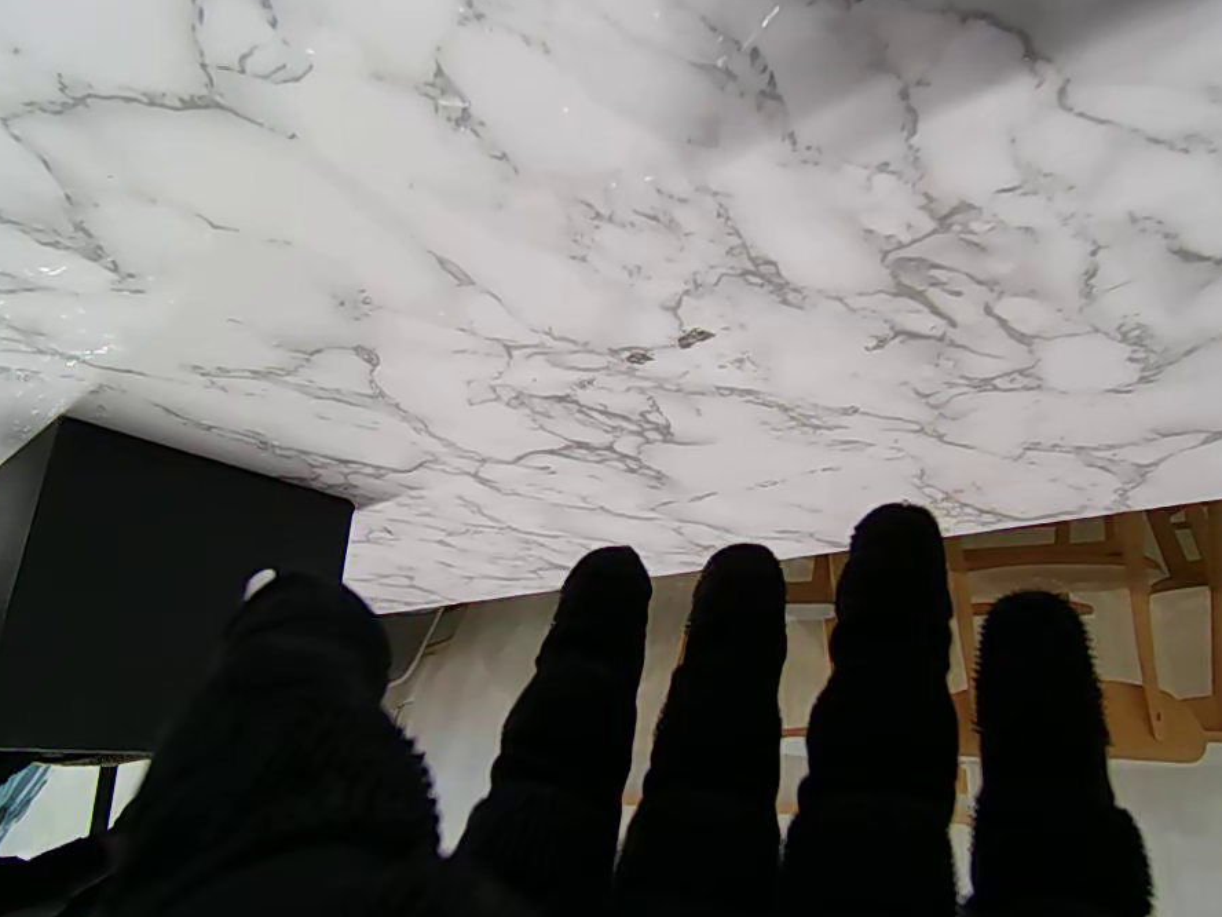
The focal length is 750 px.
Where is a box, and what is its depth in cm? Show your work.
Position in the image: (127, 587)
Endpoints: (96, 757), (185, 453)
Size in pixels = sqrt((185 - 96)^2 + (757 - 453)^2) = 317 px
Real size: about 14.7 cm
Distance from the camera = focal length * real size / size in pixels = 750 * 14.7 / 317 = 34.8 cm
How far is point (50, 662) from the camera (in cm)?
32.7
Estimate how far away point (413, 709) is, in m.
0.857
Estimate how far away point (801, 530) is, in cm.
47.1
